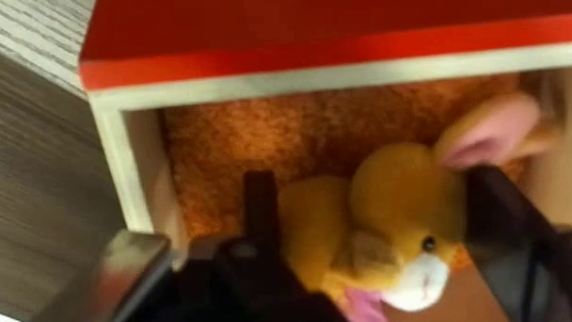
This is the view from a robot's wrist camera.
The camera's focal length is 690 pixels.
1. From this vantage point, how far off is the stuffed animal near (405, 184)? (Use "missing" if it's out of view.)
0.165 m.
